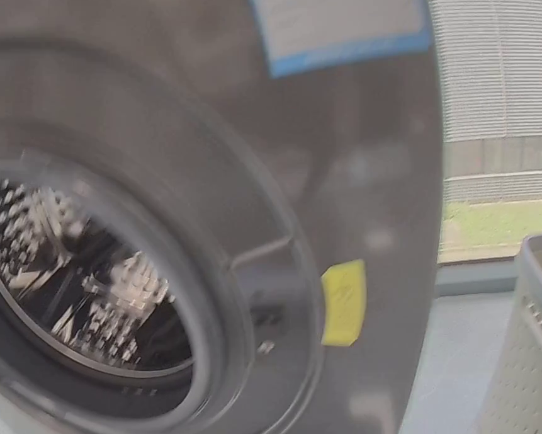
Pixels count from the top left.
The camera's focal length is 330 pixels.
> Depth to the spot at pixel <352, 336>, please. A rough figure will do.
About 20 cm.
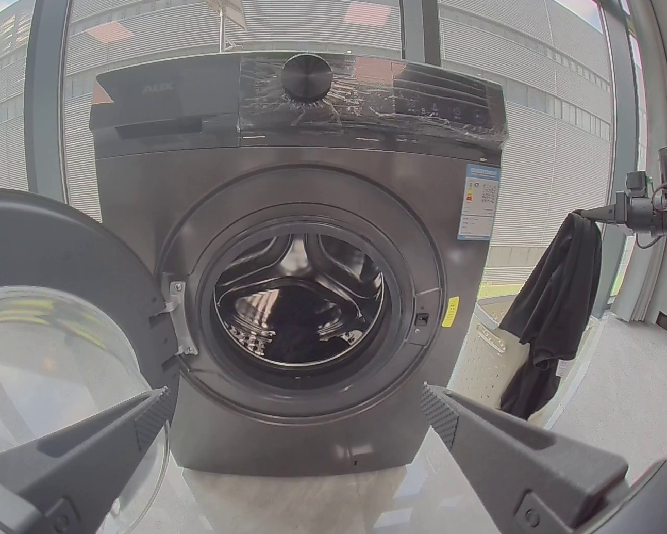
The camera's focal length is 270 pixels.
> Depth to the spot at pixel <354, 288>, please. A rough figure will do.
About 71 cm.
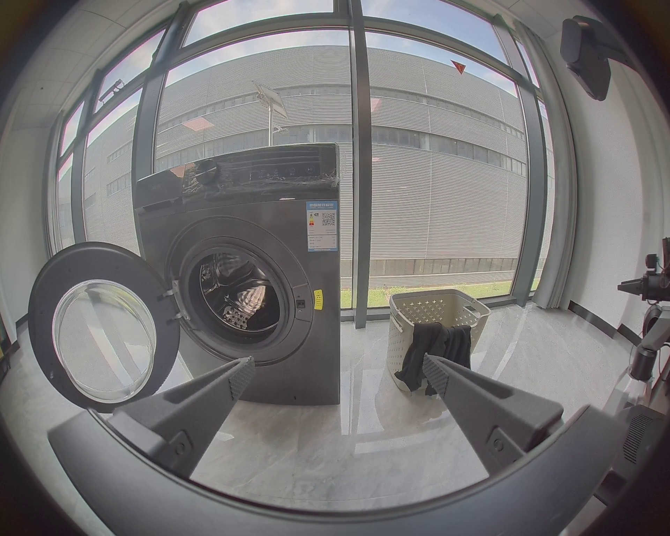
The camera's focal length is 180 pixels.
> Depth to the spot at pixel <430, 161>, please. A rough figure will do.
About 91 cm.
